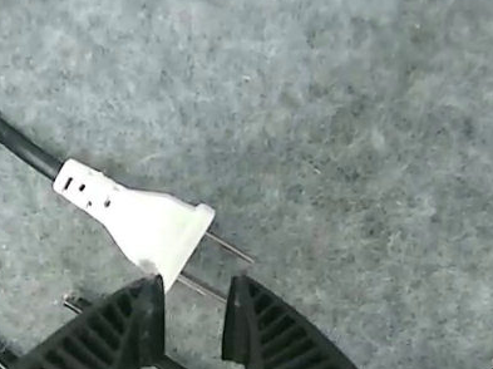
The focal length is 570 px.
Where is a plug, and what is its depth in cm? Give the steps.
Position in the image: (137, 217)
Opposite edges: (126, 254), (173, 195)
Span in the image = √((173 - 126)² + (254 - 195)²) = 75 px
True span ≈ 1.9 cm
Distance = focal length × true span / span in the image = 570 × 1.9 / 75 = 14.4 cm
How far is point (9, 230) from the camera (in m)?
0.15
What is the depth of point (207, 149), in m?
0.15
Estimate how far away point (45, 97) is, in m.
0.15
